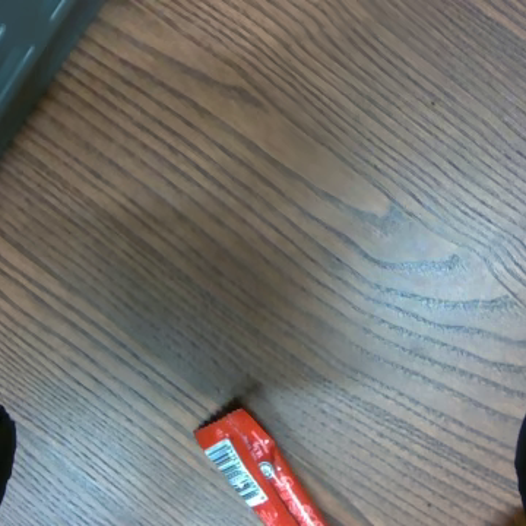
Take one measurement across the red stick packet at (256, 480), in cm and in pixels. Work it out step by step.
Real span ≈ 2.6 cm
Edges: (239, 495), (282, 460)
Span in pixels = sqrt((282 - 239)^2 + (495 - 460)^2) = 55 px
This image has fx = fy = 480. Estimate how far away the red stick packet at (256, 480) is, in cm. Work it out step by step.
Distance = focal length * real span / span in pixels = 480 * 2.6 / 55 = 22.7 cm
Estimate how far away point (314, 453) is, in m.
0.228
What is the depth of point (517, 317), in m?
0.219
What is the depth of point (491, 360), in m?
0.221
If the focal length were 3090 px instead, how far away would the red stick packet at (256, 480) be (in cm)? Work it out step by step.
Distance = focal length * real span / span in pixels = 3090 * 2.6 / 55 = 146.1 cm
